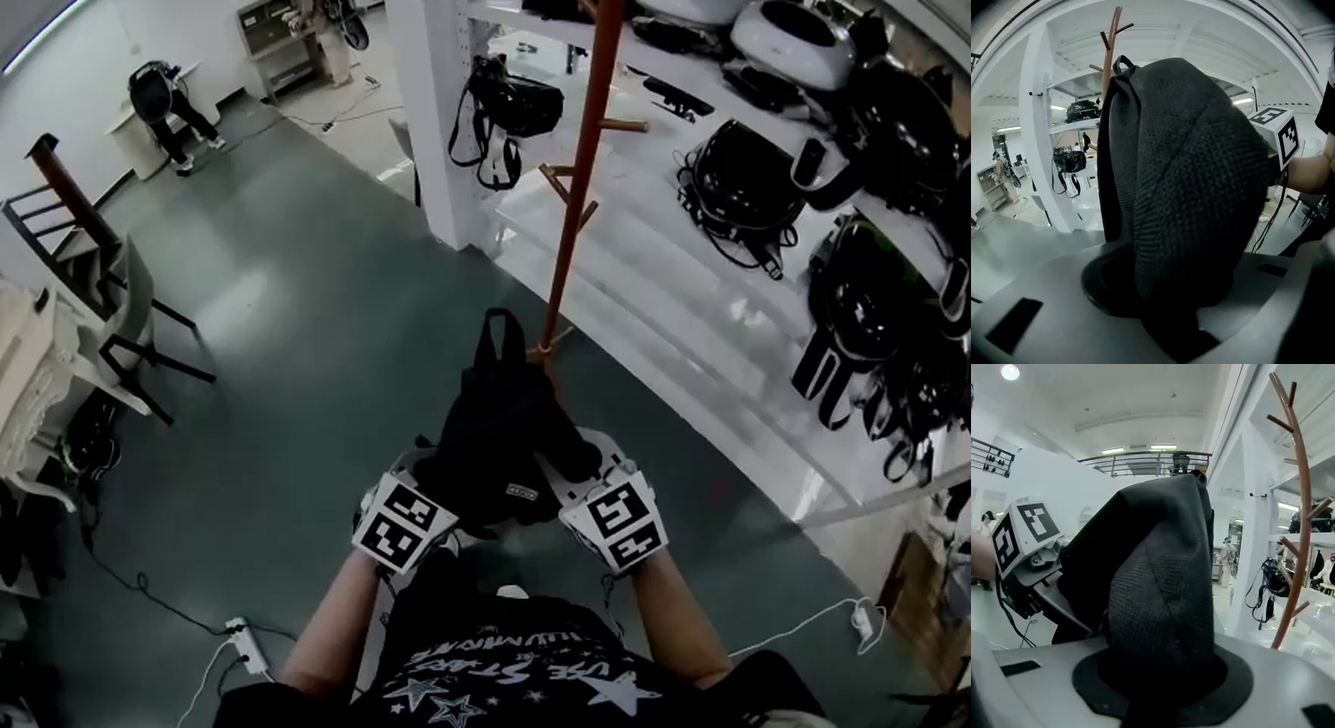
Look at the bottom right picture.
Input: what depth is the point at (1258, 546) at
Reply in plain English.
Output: Relative to the camera, the point at (1258, 546) sits at a depth of 92.9 centimeters.
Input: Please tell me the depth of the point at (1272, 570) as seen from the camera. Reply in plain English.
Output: Relative to the camera, the point at (1272, 570) sits at a depth of 71.6 centimeters.
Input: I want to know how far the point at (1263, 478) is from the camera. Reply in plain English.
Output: The distance between the lens and the point at (1263, 478) is 91.4 centimeters.
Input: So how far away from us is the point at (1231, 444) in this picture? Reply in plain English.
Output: Looking through the camera, the point at (1231, 444) is about 154.8 centimeters away.
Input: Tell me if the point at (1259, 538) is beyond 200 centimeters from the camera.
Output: no
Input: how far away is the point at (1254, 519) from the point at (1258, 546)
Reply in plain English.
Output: A straight line from the point at (1258, 546) to the point at (1254, 519) would be 23.7 centimeters long.
